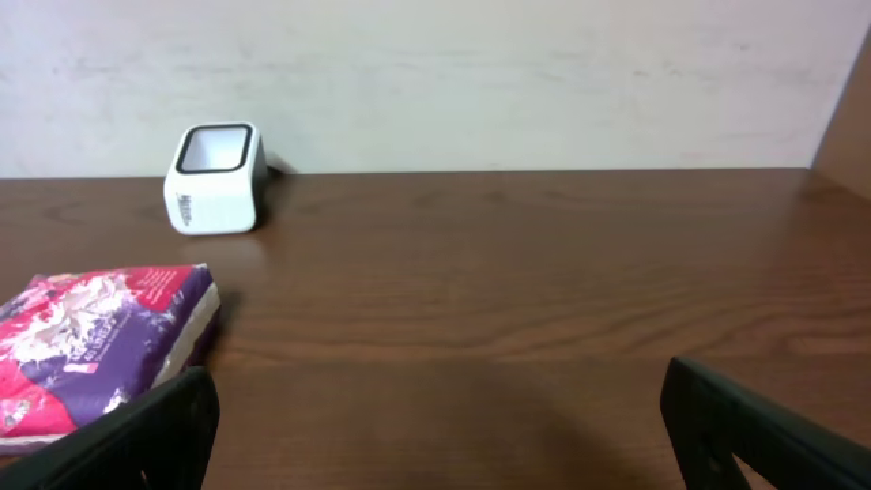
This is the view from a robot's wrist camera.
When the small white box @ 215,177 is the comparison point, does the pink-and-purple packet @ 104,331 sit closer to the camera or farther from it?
closer
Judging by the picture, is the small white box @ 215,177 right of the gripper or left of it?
left
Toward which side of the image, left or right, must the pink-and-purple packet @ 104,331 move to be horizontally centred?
right
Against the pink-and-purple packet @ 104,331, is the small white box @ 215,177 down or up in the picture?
up
